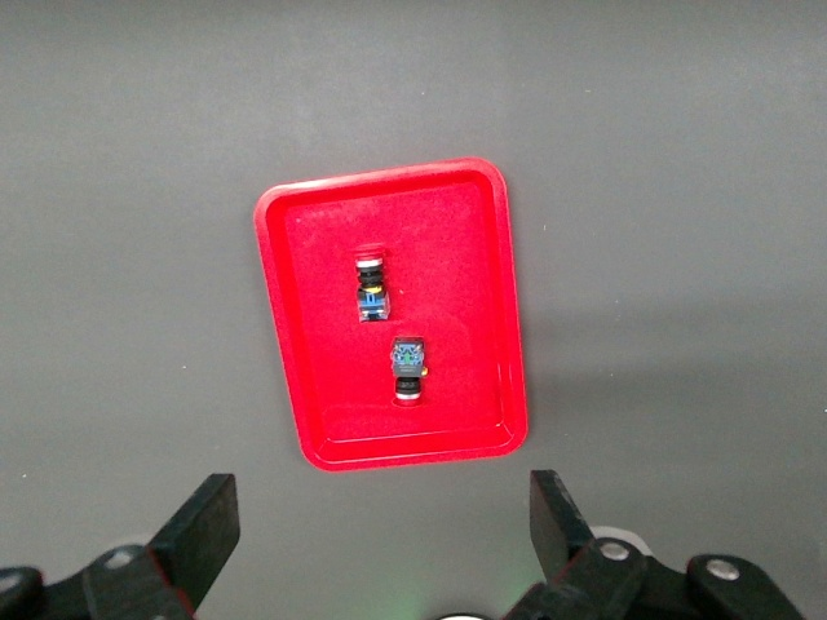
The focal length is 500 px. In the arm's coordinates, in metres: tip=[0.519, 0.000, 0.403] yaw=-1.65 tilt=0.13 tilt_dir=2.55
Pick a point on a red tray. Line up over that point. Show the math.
Red tray: pixel (434, 218)
Spot straight below the gripper: (431, 297)
Error right in the image ≈ 0.004 m
Error up in the image ≈ 0.088 m
Image right, in the arm's axes = (cos(yaw), sin(yaw)) = (cos(-1.65), sin(-1.65)) = (-0.079, -0.997)
Image up, in the arm's axes = (-sin(yaw), cos(yaw)) = (0.997, -0.079)
Move = error right × image right + error up × image up = 0.004 × (-0.079, -0.997) + 0.088 × (0.997, -0.079) = (0.087, -0.011) m
Target = tip + move = (0.519, 0.000) + (0.087, -0.011) = (0.606, -0.011) m
Distance to move = √(0.087² + (-0.011)²) = 0.088 m
Already lined up (within 0.02 m)? 0.088 ≥ 0.02, so no
